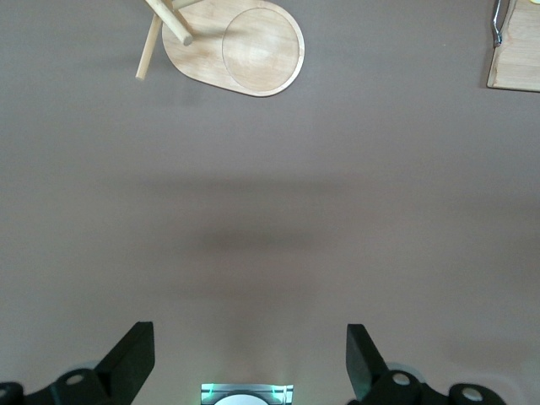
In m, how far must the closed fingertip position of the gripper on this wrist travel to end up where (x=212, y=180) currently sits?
0.427

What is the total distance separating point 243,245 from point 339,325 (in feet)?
0.855

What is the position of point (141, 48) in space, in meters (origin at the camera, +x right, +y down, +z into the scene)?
(-0.204, -0.245, 0.505)

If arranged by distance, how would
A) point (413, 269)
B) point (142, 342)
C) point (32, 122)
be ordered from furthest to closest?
point (413, 269) → point (32, 122) → point (142, 342)

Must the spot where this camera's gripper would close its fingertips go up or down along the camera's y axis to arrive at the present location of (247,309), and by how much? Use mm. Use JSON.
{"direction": "down", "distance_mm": 140}

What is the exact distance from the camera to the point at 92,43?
1.640 ft

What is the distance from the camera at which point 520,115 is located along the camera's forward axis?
1.826 feet

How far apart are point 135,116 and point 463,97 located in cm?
54.7

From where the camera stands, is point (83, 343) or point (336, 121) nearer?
point (336, 121)

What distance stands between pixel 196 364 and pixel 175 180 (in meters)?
0.388

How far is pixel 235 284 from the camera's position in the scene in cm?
62.5

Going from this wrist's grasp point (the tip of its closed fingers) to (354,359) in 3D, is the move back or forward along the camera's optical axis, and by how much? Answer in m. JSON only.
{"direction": "back", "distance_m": 0.031}

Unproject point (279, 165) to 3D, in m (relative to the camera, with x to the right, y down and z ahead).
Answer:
(0.012, -0.069, 0.565)

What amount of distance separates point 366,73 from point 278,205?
0.262m

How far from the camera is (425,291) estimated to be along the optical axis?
0.647 meters

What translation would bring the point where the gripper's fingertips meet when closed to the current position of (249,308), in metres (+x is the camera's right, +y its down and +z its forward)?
(-0.035, 0.139, 0.476)

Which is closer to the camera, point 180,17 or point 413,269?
point 180,17

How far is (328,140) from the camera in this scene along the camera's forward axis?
556 mm

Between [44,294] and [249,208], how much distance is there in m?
0.424

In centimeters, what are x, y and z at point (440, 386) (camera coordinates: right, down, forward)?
(37.0, 40.0, 71.6)

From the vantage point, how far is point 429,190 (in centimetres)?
58.8

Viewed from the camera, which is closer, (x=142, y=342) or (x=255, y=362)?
(x=142, y=342)

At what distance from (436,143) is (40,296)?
77.9 cm

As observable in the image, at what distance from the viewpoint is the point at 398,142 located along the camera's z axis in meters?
0.561

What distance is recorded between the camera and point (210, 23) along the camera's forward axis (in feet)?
1.620

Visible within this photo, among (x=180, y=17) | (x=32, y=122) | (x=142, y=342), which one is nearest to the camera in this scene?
(x=142, y=342)

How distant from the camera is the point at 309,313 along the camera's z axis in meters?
0.649
